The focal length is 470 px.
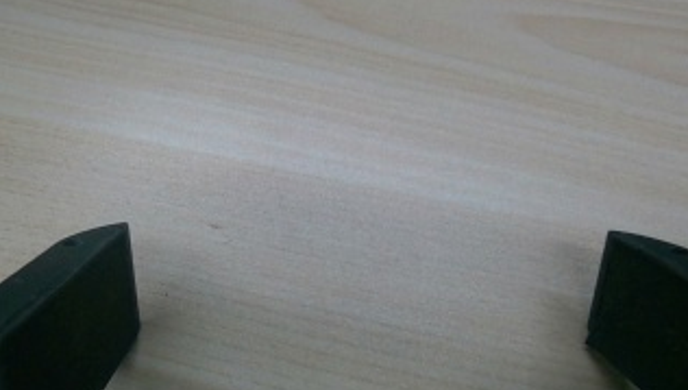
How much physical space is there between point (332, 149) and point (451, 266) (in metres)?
0.032

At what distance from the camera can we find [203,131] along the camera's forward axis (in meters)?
0.093

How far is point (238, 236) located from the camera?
0.082 meters

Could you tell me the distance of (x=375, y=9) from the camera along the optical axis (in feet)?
0.374

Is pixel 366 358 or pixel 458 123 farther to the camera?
pixel 458 123

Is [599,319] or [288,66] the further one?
[288,66]

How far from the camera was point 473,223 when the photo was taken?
3.43 inches

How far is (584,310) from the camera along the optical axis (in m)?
0.082

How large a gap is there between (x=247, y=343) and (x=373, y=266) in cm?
2.5

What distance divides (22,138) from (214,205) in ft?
0.140

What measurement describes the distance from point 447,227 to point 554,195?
2.2 centimetres

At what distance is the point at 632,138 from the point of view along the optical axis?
0.100 m

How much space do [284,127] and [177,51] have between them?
32mm

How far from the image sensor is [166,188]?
8.6 cm

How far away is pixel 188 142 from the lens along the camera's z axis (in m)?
0.092

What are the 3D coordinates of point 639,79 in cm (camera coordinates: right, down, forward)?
(6.5, -2.5, 10.9)

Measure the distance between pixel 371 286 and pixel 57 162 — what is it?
0.064 m

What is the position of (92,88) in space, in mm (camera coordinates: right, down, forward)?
(-53, -23, 97)

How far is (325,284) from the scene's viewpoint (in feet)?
0.261

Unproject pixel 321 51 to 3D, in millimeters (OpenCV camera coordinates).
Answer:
(-5, -32, 106)
